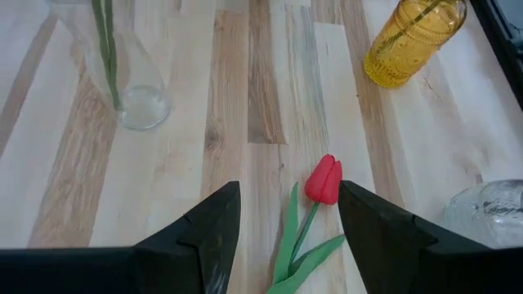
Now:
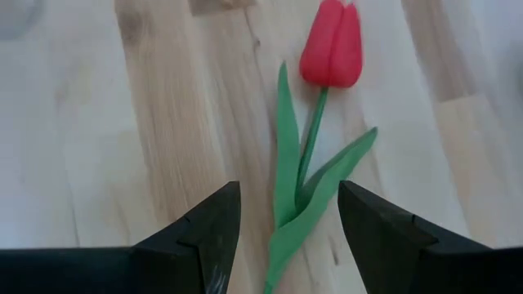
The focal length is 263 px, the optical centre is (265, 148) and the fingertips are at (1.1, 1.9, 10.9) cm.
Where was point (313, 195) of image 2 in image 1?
[299, 268]
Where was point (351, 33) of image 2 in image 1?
[336, 176]
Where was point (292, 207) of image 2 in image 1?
[285, 271]
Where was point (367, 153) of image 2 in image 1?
[337, 248]
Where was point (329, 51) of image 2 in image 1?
[323, 183]
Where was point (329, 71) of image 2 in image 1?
[321, 194]
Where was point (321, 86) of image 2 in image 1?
[315, 201]
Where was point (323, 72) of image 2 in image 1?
[317, 193]
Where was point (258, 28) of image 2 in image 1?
[284, 158]
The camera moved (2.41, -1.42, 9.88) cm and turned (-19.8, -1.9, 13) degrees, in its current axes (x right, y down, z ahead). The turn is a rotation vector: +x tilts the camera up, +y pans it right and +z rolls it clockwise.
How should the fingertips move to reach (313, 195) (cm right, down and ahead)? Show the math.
Same point in image 1: (299, 268)
Lens distortion: small
With the camera's turn undone = (299, 268) rotated by (19.8, 1.9, -13) degrees = (319, 160)
Disparity in y = 160 - 195 = -35 px
Pixels from centre = 160 - 148 = 12 px
Depth = (focal length * move down - pixels from centre * move ahead) / disparity = (263 * (-1.42) - 12 * 9.88) / (-35) = (-373.46 - 118.56) / (-35) = -492.02 / (-35) = 14.1 cm
Right of the camera = (x - centre x) * depth / focal length = (313 - 265) * 14.1 / 263 = 2.6 cm
Down from the camera = (y - centre y) * depth / focal length = (195 - 148) * 14.1 / 263 = 2.5 cm
From the fingertips = (right, down, depth) - fingertips = (2.6, 2.5, 14.1) - (1.1, 1.9, 10.9) = (1.5, 0.6, 3.2) cm
Between the fingers? no
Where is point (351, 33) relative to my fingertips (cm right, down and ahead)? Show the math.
Same point in image 1: (336, 176)
Lens distortion: small
With the camera's turn undone = (336, 176) rotated by (19.8, 1.9, -13) degrees = (342, 66)
Disparity in y = 66 - 33 = 33 px
Pixels from centre = 66 - 148 = -82 px
Depth = (focal length * move down - pixels from centre * move ahead) / disparity = (263 * (-1.42) - (-82) * 9.88) / 33 = (-373.46 - (-810.16)) / 33 = 436.7 / 33 = 13.2 cm
Right of the camera = (x - centre x) * depth / focal length = (351 - 265) * 13.2 / 263 = 4.3 cm
Down from the camera = (y - centre y) * depth / focal length = (33 - 148) * 13.2 / 263 = -5.8 cm
From the fingertips = (right, down, depth) - fingertips = (4.3, -5.8, 13.2) - (1.1, 1.9, 10.9) = (3.2, -7.7, 2.3) cm
Between the fingers? no
